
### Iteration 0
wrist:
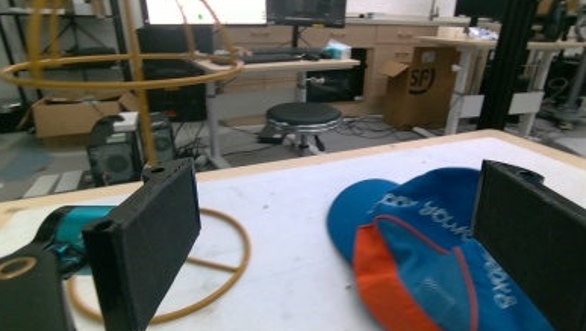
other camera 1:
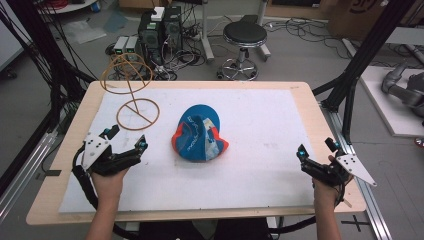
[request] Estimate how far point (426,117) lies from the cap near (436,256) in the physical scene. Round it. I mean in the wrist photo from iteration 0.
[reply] Roughly 2.6 m.
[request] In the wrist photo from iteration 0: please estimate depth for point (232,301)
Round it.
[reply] Roughly 0.3 m.

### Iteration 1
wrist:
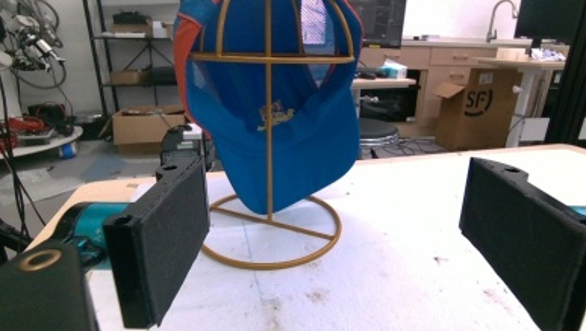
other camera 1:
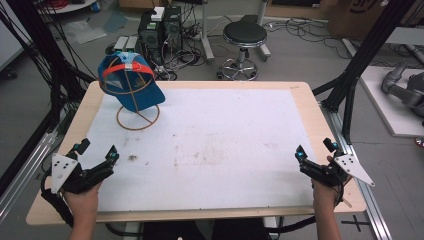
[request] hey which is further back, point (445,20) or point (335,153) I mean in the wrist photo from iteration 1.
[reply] Point (445,20).
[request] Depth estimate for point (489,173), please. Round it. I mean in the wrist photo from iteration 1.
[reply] Roughly 0.1 m.
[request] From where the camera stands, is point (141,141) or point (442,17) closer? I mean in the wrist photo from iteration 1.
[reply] Point (141,141).
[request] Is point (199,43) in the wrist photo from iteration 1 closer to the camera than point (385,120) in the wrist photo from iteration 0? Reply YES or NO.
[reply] YES.
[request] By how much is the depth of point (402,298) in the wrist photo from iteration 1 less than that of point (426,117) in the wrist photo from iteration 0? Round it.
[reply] 2.4 m.
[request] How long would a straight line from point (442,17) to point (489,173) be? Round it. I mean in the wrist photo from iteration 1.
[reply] Roughly 3.7 m.
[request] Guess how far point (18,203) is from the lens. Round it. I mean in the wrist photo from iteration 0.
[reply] Roughly 0.4 m.
